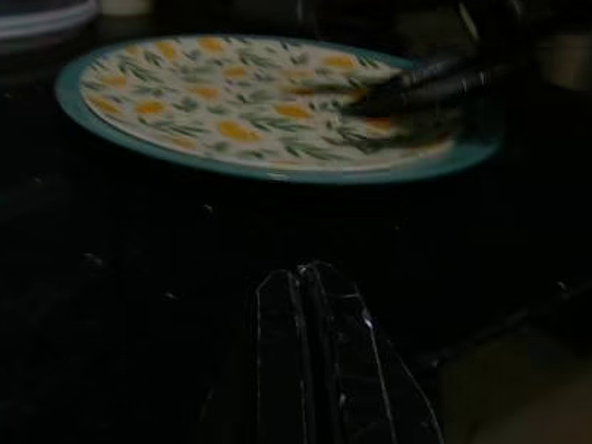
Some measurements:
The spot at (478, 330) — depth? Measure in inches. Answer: 7.1 inches
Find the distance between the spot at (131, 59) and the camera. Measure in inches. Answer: 12.9 inches
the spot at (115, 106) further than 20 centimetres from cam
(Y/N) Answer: Y
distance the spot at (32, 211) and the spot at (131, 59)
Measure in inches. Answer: 6.0 inches
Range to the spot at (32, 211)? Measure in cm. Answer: 20.6 centimetres
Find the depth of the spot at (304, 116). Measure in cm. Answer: 29.4 centimetres
